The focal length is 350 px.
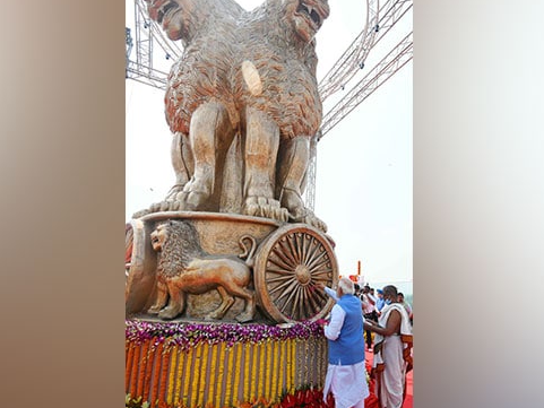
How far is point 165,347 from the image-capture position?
3097mm

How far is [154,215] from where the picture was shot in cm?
389

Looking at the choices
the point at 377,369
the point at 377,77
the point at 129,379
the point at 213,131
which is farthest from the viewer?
the point at 377,77

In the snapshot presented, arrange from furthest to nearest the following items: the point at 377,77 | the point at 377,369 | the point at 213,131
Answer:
1. the point at 377,77
2. the point at 213,131
3. the point at 377,369

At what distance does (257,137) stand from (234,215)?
1.08 meters

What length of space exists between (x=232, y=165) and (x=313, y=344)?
2414 millimetres

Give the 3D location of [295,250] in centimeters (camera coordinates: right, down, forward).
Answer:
(26, 51, 387)

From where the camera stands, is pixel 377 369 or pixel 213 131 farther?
pixel 213 131

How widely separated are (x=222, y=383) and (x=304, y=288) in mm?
1303

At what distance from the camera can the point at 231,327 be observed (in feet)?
10.8

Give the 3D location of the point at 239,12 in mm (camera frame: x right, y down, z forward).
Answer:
(-439, -2545, 4830)

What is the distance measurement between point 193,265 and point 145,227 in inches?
29.5

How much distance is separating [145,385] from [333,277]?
86.6 inches

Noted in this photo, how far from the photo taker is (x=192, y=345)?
310 centimetres

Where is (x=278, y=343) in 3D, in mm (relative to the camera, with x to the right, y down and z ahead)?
(64, 1324, 3292)

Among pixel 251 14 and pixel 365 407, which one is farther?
pixel 251 14

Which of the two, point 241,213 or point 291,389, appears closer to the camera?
point 291,389

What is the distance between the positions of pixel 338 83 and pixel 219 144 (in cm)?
506

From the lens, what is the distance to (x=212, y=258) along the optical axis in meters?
3.71

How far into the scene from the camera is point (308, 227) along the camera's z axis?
3.98 metres

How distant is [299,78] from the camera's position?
14.9 ft

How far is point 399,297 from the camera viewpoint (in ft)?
12.2

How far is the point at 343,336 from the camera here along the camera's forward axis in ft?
10.4
